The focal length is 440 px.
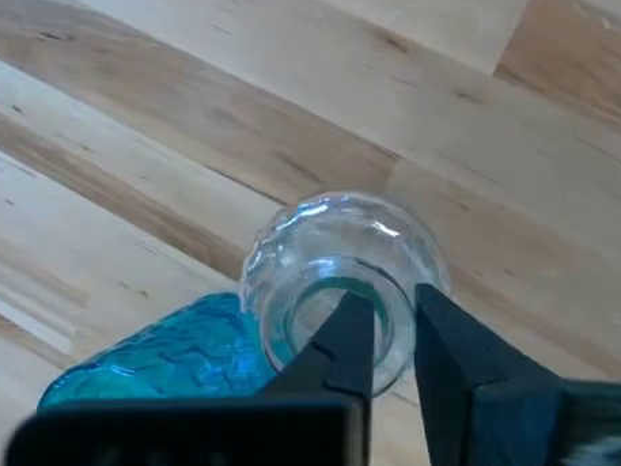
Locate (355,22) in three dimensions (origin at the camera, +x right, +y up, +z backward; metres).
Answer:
(0.019, 0.088, -0.183)

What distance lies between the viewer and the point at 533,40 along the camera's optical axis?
0.163 meters

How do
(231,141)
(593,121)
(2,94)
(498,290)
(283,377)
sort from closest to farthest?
1. (283,377)
2. (593,121)
3. (498,290)
4. (231,141)
5. (2,94)

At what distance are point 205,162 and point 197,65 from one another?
4.4cm

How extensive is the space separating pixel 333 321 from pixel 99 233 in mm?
191

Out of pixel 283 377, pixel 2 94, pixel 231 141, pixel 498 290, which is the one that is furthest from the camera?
pixel 2 94

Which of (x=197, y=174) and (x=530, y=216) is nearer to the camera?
(x=530, y=216)

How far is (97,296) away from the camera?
24.4cm

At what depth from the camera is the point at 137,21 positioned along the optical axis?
0.212 m

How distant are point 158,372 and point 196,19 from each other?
153 mm

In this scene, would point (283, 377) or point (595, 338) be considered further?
point (595, 338)

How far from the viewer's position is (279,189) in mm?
204

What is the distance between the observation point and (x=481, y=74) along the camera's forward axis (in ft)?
0.561

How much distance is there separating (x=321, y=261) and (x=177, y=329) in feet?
0.297

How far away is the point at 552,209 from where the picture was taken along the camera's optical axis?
171 mm

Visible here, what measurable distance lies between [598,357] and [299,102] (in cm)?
16.8

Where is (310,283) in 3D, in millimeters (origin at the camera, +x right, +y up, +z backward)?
(0, -12, -110)

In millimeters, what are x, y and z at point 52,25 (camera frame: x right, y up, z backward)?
(-126, 102, -226)

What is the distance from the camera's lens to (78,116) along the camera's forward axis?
9.06 inches

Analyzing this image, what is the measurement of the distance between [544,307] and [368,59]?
0.421 feet

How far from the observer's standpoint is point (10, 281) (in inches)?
10.24

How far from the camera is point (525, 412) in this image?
1.93 inches
